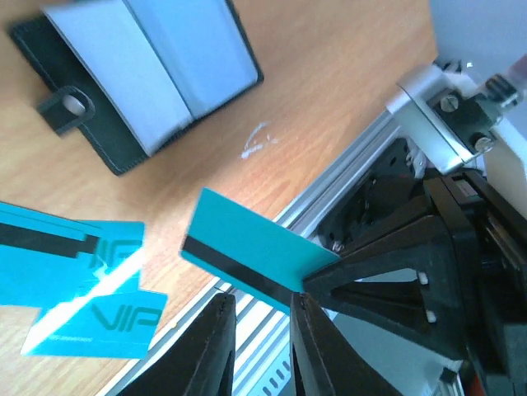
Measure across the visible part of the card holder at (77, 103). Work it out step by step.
Real size ~ 3.9 cm
Edges: (44, 118), (94, 81)
Size in the image = sqrt((94 - 44)**2 + (118 - 81)**2) = 62 px
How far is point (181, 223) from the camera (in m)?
0.265
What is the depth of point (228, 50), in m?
0.258
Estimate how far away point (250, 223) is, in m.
0.175
